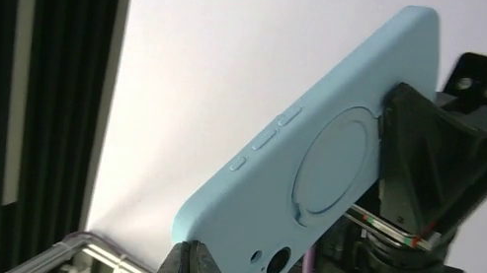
Q1. how far forward must the claw go to be level with the light blue case near (271, 201)
a) 1.2 cm
b) 0.3 cm
c) 0.6 cm
d) 2.4 cm
A1. d)

Q2. Does the end effector have to travel left to line up with the light blue case near (271, 201)?
a) No
b) Yes
A2. a)

